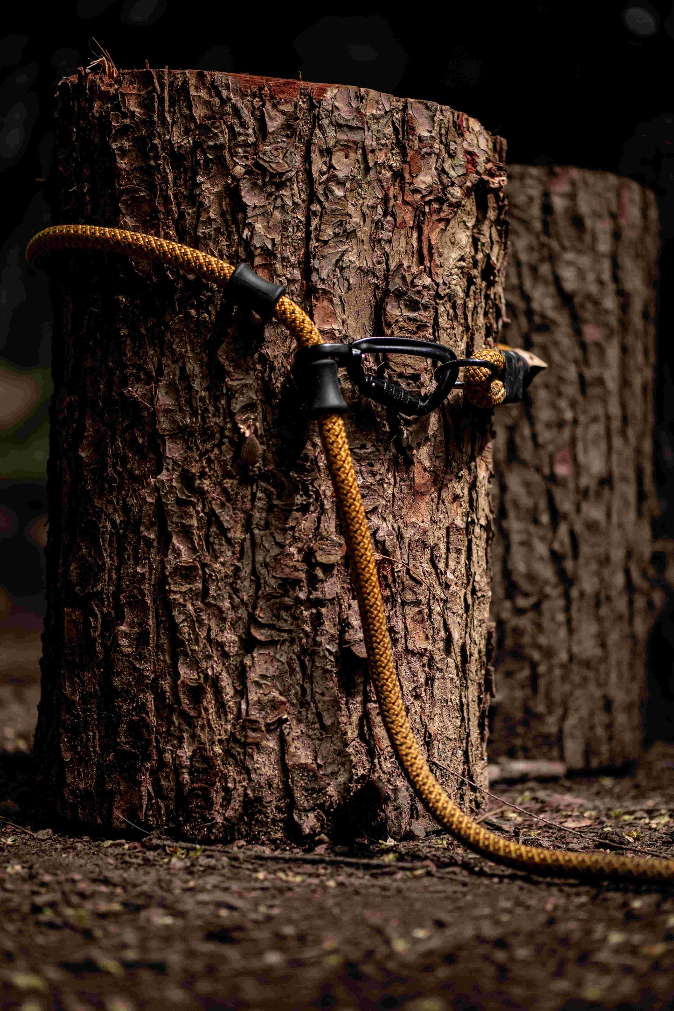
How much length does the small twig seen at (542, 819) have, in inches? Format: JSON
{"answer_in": 4.3}
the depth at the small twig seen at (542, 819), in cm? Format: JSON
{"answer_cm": 57.6}
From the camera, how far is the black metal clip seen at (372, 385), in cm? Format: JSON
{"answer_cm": 53.1}
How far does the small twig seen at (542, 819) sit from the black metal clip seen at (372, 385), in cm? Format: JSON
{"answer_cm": 21.3}
